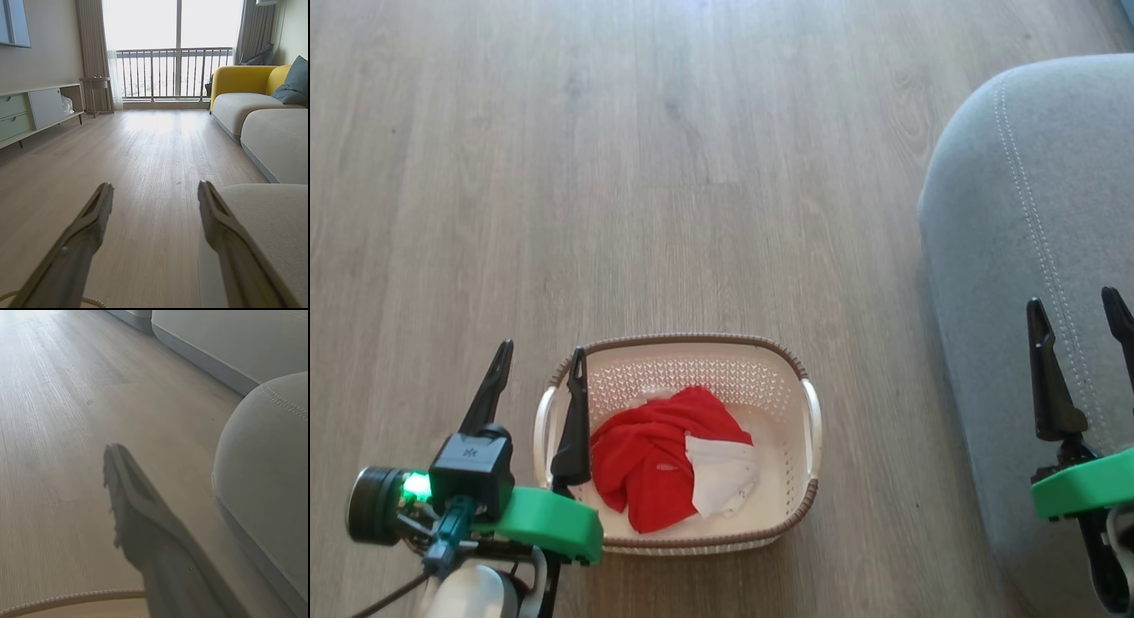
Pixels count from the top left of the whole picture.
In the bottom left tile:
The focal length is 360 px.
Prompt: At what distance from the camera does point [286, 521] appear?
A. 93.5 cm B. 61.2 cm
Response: B. 61.2 cm

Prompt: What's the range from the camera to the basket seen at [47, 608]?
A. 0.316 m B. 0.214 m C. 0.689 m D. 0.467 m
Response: D. 0.467 m

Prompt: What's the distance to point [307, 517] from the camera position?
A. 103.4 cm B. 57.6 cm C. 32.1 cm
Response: B. 57.6 cm

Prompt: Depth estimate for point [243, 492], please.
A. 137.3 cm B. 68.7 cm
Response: B. 68.7 cm

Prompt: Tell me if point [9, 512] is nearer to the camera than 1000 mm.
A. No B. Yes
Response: B. Yes

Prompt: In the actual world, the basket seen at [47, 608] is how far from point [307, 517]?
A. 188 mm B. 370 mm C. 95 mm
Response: B. 370 mm

